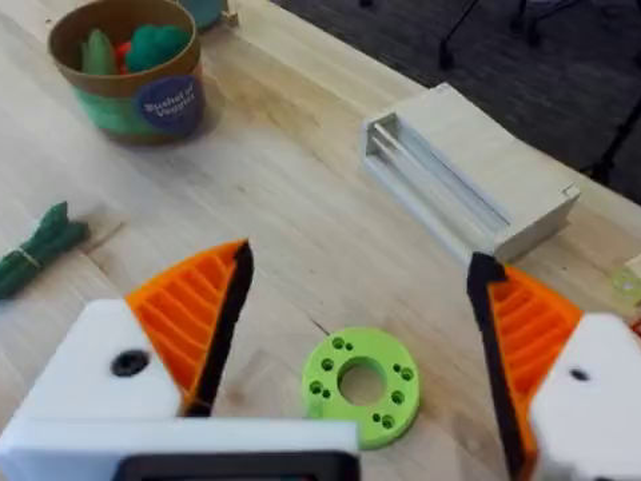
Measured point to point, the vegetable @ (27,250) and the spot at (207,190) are 16 cm apart.
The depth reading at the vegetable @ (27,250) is 43 cm.
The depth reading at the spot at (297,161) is 52 cm.
